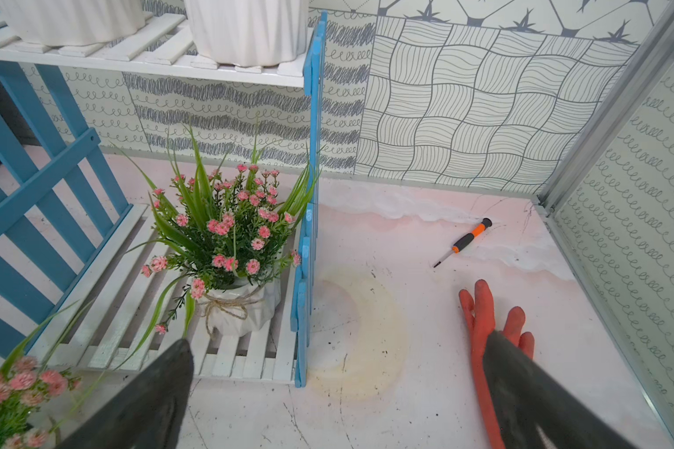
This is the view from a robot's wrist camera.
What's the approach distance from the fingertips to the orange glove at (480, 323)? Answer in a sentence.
I'd say 7.2 inches.
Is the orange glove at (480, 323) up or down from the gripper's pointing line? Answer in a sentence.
It's down in the gripper's frame.
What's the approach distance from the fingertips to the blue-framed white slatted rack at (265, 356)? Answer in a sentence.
I'd say 6.1 inches.
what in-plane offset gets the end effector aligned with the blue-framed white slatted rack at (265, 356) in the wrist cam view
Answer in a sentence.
Move 3.0 inches left and 8.6 inches down.
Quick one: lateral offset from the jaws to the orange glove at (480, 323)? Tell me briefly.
Looks like 6.7 inches right.
